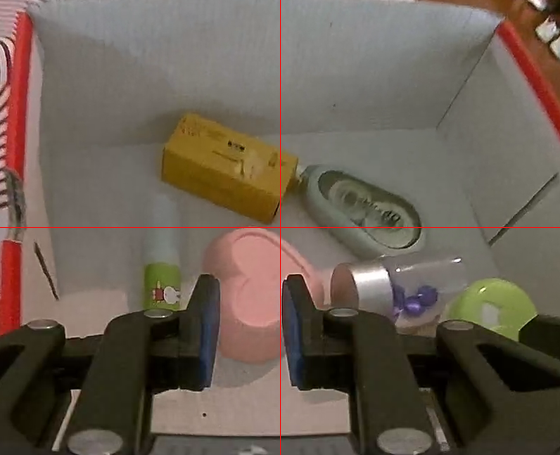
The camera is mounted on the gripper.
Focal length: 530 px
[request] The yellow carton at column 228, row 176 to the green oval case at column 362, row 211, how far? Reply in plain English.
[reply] That's roughly 8.5cm.
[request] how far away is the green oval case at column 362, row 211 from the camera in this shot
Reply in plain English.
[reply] The green oval case at column 362, row 211 sits about 31.4cm away.
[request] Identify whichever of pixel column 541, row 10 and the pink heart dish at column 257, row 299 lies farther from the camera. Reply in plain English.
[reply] Pixel column 541, row 10 is further away.
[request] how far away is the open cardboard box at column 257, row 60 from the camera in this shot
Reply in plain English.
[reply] 28.3cm.
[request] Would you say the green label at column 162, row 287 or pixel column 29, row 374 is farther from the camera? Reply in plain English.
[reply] I think the green label at column 162, row 287.
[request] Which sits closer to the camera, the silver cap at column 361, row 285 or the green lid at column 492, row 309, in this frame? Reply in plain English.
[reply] The green lid, it seems.
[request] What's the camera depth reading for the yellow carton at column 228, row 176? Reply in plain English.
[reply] Maybe 28.5cm.
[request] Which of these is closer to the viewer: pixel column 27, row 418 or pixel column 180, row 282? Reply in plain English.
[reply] That would be pixel column 27, row 418.
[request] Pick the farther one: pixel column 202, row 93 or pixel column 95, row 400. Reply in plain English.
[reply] Pixel column 202, row 93 lies farther out.
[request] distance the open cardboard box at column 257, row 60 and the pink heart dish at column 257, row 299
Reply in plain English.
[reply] I'd say 13.1cm.
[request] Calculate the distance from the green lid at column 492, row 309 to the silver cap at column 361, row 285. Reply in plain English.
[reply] My estimate is 6.8cm.
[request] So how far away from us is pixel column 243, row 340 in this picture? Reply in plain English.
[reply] The camera is 25.9cm from pixel column 243, row 340.
